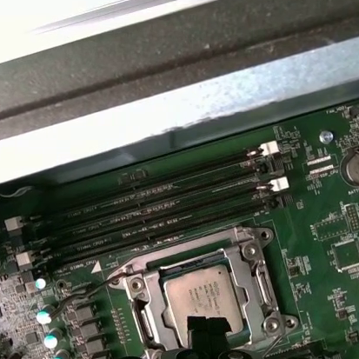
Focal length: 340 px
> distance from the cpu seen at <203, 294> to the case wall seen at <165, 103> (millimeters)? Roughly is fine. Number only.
162
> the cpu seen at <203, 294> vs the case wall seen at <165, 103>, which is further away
cpu
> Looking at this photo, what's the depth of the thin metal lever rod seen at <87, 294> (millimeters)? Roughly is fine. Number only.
192
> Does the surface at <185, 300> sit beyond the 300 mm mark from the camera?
No.
